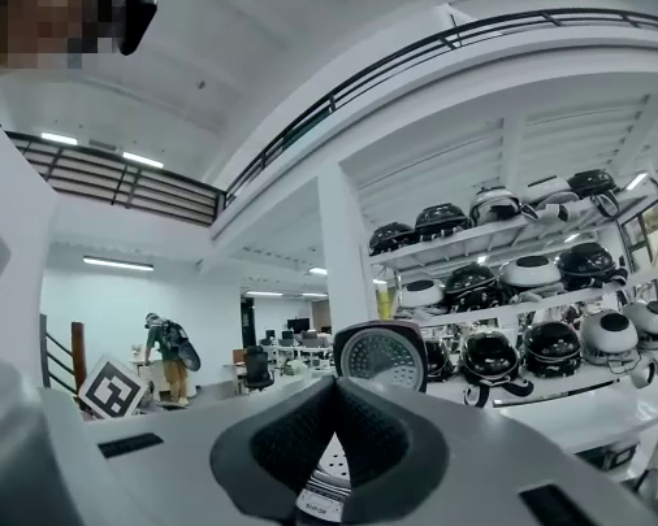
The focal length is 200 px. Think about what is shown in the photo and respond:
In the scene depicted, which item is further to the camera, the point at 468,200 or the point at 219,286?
the point at 219,286

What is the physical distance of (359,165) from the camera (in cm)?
150.9

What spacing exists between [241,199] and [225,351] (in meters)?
3.418

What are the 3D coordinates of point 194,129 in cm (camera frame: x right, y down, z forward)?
(-327.1, -334.1, 386.7)

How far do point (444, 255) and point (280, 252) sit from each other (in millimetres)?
3113

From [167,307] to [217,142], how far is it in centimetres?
405.5

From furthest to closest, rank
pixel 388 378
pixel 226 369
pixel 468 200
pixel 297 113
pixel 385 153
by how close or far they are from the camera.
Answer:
pixel 226 369 > pixel 297 113 > pixel 468 200 > pixel 385 153 > pixel 388 378

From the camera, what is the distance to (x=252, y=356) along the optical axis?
3.639m

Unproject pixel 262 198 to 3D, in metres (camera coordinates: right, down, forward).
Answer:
(-0.748, -0.736, 2.120)

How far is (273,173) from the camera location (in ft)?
6.134

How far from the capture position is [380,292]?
1.228 meters

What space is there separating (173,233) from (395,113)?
324.7 centimetres

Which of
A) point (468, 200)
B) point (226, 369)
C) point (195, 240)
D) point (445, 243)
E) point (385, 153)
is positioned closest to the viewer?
point (445, 243)

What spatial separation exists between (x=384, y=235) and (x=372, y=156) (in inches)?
27.06

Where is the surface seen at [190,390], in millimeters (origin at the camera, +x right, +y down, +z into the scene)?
(-2634, 2314, 2796)

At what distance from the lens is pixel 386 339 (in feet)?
1.581

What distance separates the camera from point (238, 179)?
125.11 inches

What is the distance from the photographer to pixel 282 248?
146.93 inches

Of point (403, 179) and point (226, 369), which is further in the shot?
point (226, 369)

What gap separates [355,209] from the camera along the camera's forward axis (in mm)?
1485

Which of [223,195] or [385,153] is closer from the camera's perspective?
[385,153]

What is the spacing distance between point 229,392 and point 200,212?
12.138ft

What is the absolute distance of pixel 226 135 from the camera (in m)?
3.969
